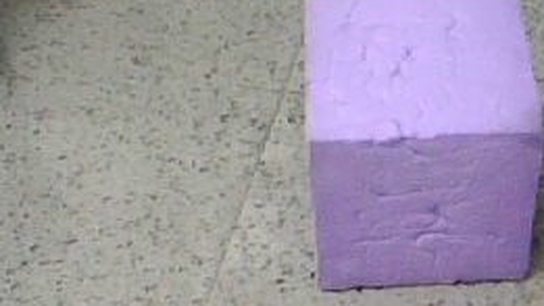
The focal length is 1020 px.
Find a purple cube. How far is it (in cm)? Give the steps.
Location: (426, 109)
Endpoints: (310, 141), (541, 128)
Apparent size = √((541 − 310)² + (141 − 128)²) = 231 px
Physical size ≈ 5.6 cm
Distance = focal length × physical size / apparent size = 1020 × 5.6 / 231 = 24.7 cm
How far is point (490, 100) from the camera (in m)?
0.253
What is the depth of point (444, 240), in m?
0.274
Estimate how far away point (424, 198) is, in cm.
26.2
